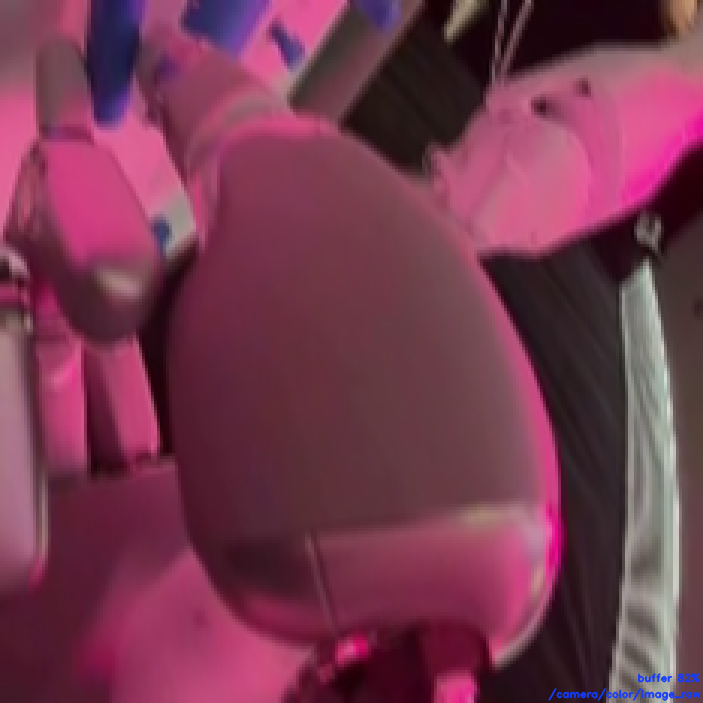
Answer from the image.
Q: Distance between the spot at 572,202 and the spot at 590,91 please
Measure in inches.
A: 3.2 in
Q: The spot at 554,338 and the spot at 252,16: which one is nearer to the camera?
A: The spot at 252,16
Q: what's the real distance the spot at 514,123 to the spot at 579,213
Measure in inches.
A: 3.0 in
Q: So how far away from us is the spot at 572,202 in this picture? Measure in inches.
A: 14.5 in
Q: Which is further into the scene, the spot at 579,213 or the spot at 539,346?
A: The spot at 539,346
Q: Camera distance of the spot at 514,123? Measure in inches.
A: 14.4 in
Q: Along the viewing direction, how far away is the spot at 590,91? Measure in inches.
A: 14.8 in
